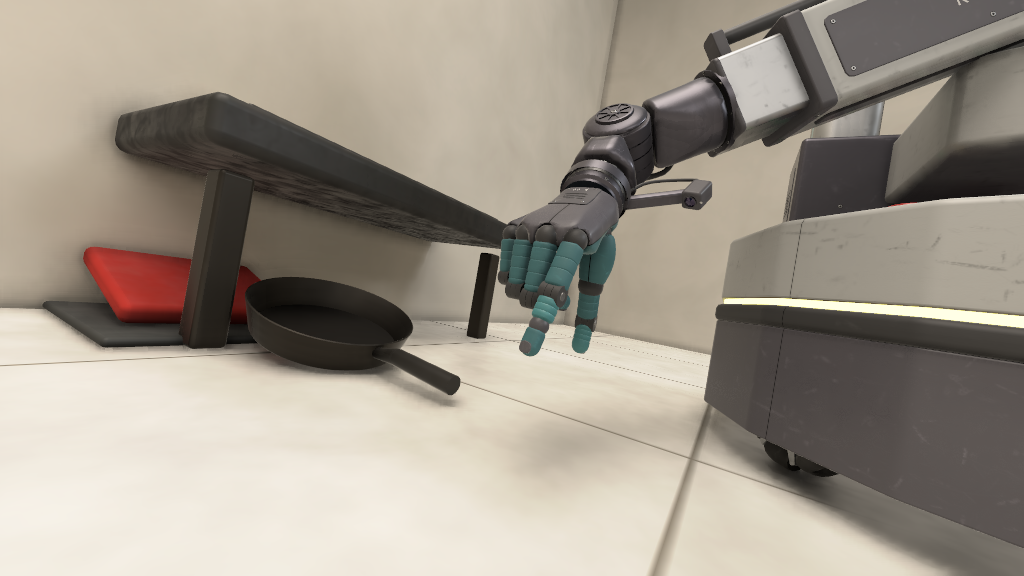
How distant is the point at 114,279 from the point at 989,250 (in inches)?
34.38

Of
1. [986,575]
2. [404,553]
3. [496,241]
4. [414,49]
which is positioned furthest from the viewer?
[414,49]

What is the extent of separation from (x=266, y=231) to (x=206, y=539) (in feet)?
2.379

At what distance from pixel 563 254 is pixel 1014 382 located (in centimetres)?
28.5

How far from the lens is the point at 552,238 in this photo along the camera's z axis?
10.88 inches

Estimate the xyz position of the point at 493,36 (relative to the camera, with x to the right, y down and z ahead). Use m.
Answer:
(-0.061, -0.833, 1.288)

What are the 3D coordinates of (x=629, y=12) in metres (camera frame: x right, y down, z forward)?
(0.649, -1.522, 2.148)

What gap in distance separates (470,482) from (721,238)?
188.9cm

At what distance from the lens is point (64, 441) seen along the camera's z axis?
0.231 metres

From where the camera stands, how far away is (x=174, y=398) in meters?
0.318

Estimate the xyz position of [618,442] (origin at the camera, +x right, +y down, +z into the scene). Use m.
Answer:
(0.108, 0.157, 0.395)

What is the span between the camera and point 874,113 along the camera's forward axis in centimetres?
59.0

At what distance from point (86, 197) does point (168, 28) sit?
0.945ft

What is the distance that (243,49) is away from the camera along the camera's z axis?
2.273 feet

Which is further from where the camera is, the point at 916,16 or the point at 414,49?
the point at 414,49

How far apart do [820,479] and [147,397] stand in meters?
0.614

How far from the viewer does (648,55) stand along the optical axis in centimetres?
207.3

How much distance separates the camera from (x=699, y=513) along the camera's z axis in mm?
276

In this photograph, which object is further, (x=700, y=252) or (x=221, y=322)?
(x=700, y=252)

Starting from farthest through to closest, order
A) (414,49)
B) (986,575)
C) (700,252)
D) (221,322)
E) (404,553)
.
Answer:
1. (700,252)
2. (414,49)
3. (221,322)
4. (986,575)
5. (404,553)

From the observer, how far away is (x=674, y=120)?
14.81 inches

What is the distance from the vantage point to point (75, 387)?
0.307 metres
